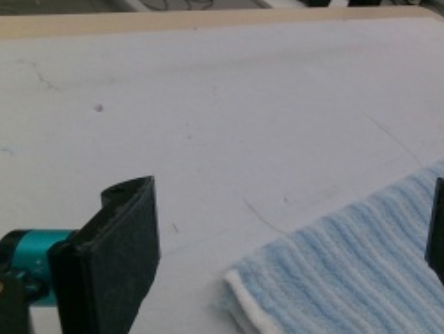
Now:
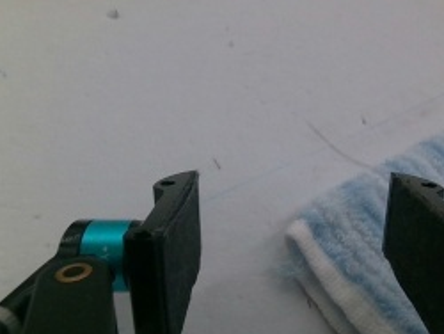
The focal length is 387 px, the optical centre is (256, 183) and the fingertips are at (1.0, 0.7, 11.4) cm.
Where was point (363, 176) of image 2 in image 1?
[279, 240]
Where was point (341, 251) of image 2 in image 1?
[261, 292]
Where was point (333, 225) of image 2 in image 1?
[256, 274]
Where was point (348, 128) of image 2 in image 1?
[274, 205]
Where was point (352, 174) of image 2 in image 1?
[272, 239]
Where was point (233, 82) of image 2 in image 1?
[190, 166]
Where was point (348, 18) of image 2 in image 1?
[280, 120]
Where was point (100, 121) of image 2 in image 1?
[87, 193]
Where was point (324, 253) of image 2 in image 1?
[249, 292]
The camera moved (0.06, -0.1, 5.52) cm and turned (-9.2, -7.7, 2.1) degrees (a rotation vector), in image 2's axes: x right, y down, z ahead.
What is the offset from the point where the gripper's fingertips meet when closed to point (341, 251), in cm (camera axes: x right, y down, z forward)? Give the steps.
Same point in image 1: (261, 292)
Lens distortion: small
Corrected for the turn = (261, 292) rotated by (9.2, 7.7, -2.1) degrees = (315, 227)
Parallax in x = 315 - 341 = -26 px
Pixels from centre = 315 - 256 = 59 px
Depth = (focal length * move right - pixels from centre * move ahead) / parallax = (387 * 0.06 - 59 * 5.52) / (-26) = (23.22 - 325.68) / (-26) = -302.46 / (-26) = 11.6 cm
Right of the camera = (x - centre x) * depth / focal length = (341 - 256) * 11.6 / 387 = 2.5 cm
Down from the camera = (y - centre y) * depth / focal length = (251 - 183) * 11.6 / 387 = 2.0 cm
From the fingertips = (right, down, depth) - fingertips = (2.5, 2.0, 11.6) - (1.0, 0.7, 11.4) = (1.5, 1.3, 0.2) cm
Between the fingers? maybe
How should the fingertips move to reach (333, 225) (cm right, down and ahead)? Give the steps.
Same point in image 1: (256, 274)
Lens distortion: small
Corrected for the turn = (256, 274) rotated by (9.2, 7.7, -2.1) degrees = (310, 210)
Parallax in x = 310 - 333 = -23 px
Pixels from centre = 310 - 256 = 54 px
Depth = (focal length * move right - pixels from centre * move ahead) / parallax = (387 * 0.06 - 54 * 5.52) / (-23) = (23.22 - 298.08) / (-23) = -274.86 / (-23) = 12.0 cm
Right of the camera = (x - centre x) * depth / focal length = (333 - 256) * 12.0 / 387 = 2.4 cm
Down from the camera = (y - centre y) * depth / focal length = (225 - 183) * 12.0 / 387 = 1.3 cm
From the fingertips = (right, down, depth) - fingertips = (2.4, 1.3, 12.0) - (1.0, 0.7, 11.4) = (1.4, 0.6, 0.6) cm
Between the fingers? yes
